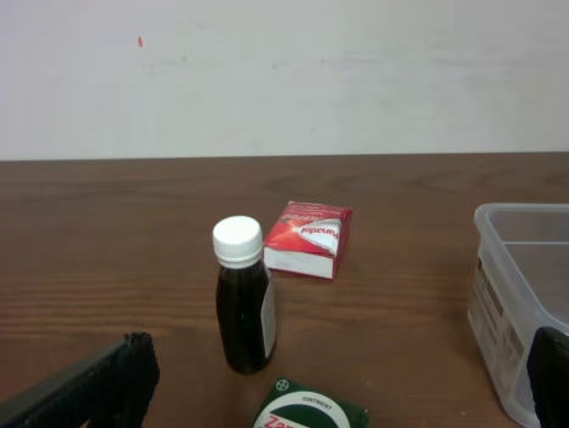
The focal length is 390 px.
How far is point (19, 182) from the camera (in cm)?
52.8
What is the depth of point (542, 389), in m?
0.089
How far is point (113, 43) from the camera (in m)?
0.513
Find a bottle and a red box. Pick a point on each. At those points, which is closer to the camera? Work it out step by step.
Bottle: pixel (246, 287), depth ≈ 24.9 cm
Red box: pixel (304, 241), depth ≈ 36.6 cm
Compare the depths: 24.9 < 36.6
Closer: bottle
